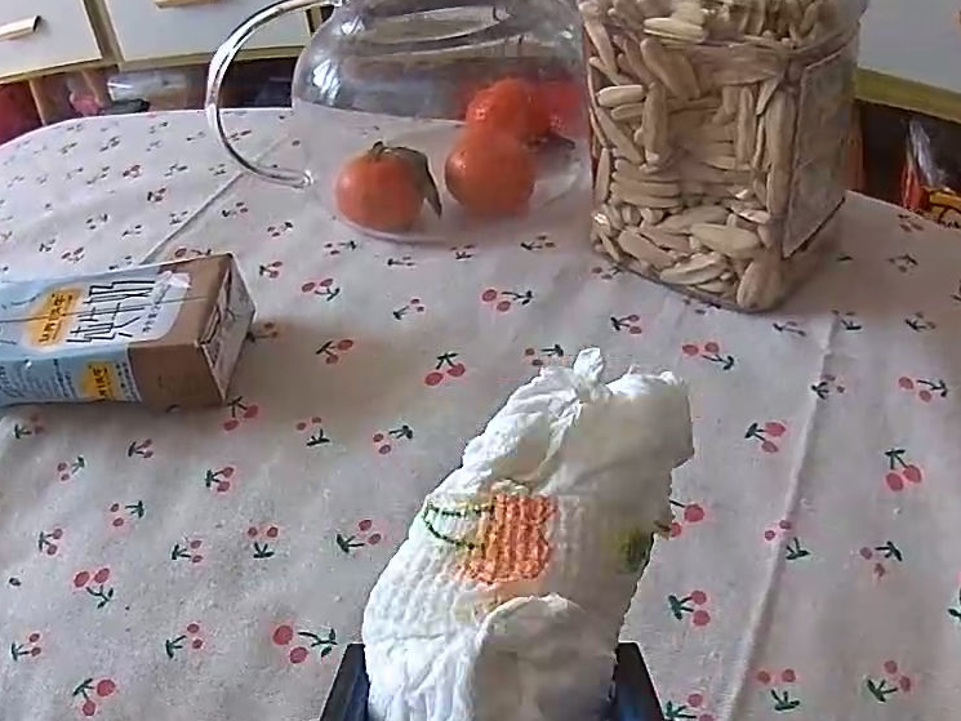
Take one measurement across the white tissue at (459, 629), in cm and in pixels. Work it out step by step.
True span ≈ 3.9 cm
Endpoints: (369, 600), (610, 679)
Apparent span = √((610 - 369)² + (679 - 600)²) = 254 px
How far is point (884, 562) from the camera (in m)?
0.214
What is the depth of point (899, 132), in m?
0.745
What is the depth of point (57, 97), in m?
1.178
